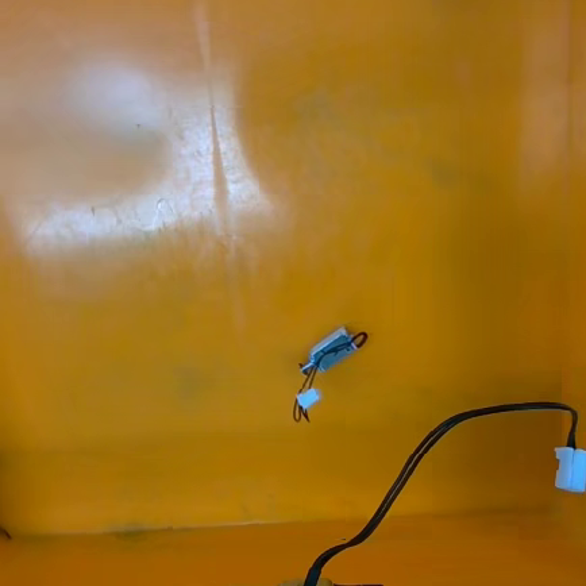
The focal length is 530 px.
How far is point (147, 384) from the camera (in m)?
0.262
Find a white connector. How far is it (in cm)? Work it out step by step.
Pixel: (571, 469)
Edges: (573, 447), (573, 493)
Apparent size = 493 − 447 = 46 px
Physical size ≈ 2.2 cm
Distance from the camera = focal length × physical size / apparent size = 530 × 2.2 / 46 = 25.3 cm
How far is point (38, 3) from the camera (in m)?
0.217
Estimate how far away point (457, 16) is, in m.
0.213
